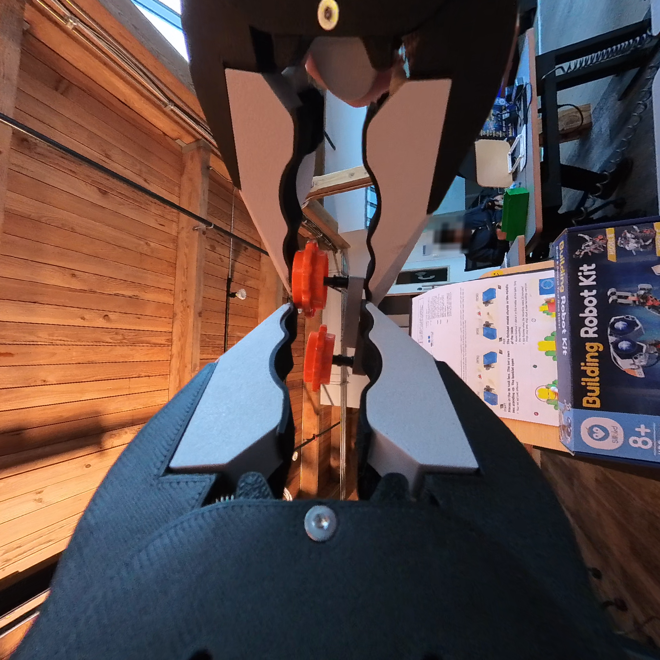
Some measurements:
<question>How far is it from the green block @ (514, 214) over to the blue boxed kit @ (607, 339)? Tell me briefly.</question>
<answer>169 cm or so.</answer>
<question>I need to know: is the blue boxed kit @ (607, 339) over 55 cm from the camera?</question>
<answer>no</answer>
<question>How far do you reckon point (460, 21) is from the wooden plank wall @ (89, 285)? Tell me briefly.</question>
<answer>Approximately 259 cm.</answer>
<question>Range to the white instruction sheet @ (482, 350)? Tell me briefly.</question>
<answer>Roughly 57 cm.</answer>
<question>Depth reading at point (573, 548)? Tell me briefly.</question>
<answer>Roughly 5 cm.</answer>
